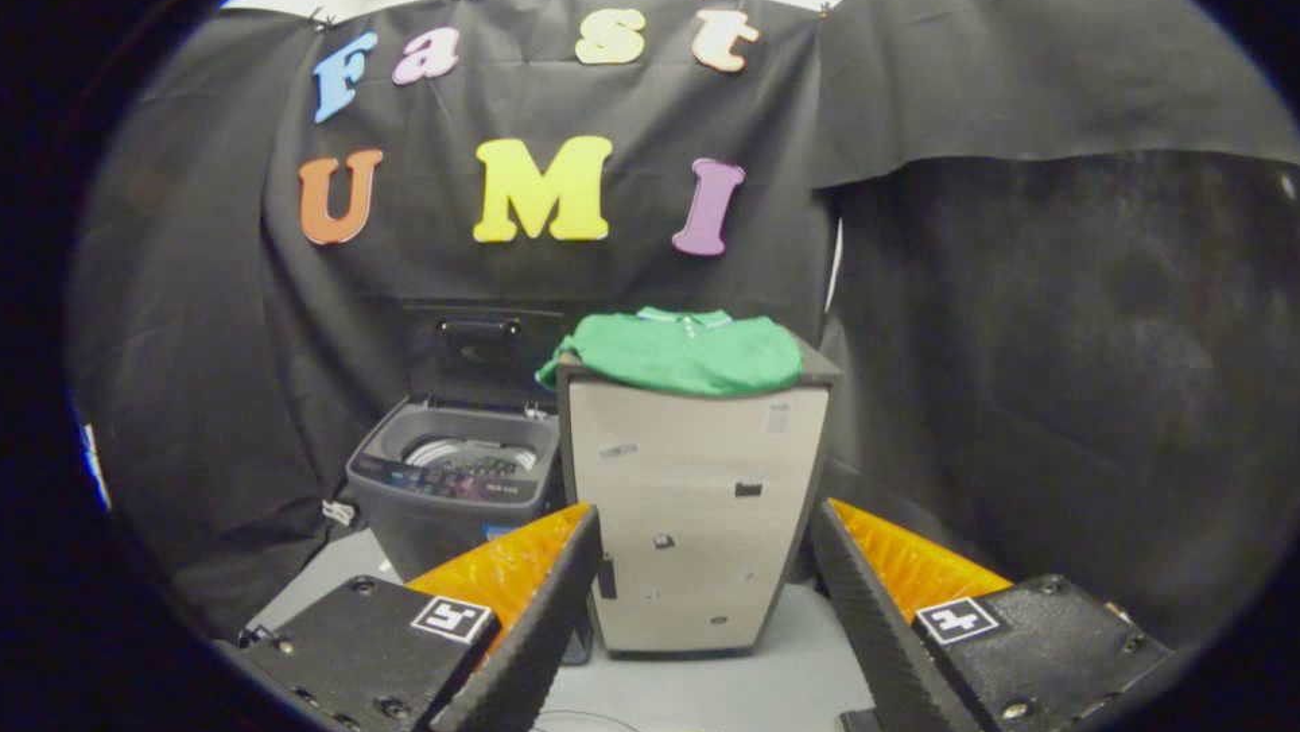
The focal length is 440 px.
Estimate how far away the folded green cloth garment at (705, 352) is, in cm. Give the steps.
Actual size ≈ 34.5 cm
Edges: (558, 345), (802, 358)
Apparent size = √((802 − 558)² + (358 − 345)²) = 244 px
Distance from the camera = focal length × actual size ÷ apparent size = 440 × 34.5 ÷ 244 = 62.2 cm
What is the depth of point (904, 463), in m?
0.887
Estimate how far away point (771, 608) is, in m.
0.769
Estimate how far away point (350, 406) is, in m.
1.044
